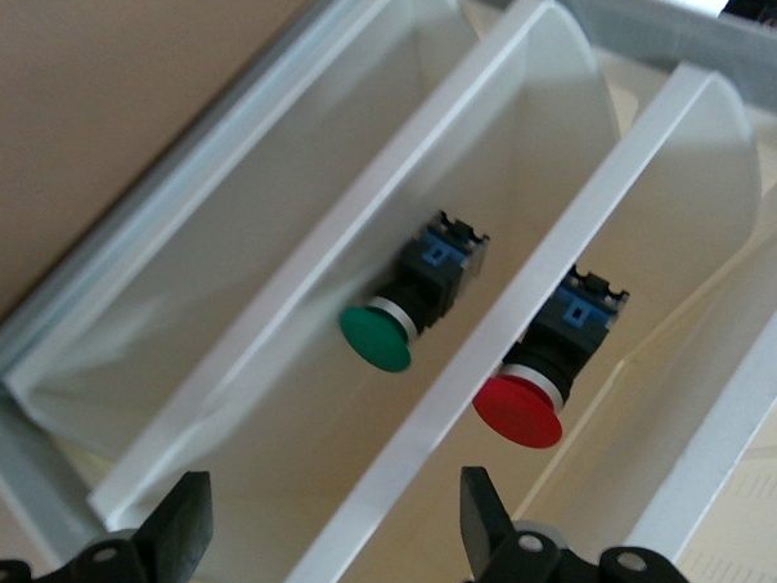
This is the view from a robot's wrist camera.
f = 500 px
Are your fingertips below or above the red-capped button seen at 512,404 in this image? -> below
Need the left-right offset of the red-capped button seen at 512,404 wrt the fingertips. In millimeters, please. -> 66 mm to the right
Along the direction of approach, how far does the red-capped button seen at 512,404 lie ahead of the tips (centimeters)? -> about 3.2 cm
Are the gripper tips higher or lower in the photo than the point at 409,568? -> higher
